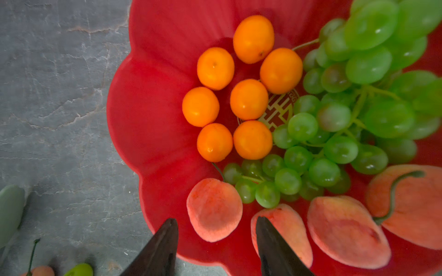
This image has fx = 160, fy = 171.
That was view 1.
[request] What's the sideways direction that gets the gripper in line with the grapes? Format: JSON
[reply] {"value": "right"}
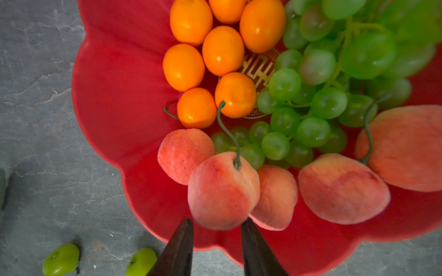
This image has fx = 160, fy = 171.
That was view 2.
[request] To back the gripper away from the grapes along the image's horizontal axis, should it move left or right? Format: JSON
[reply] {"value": "left"}
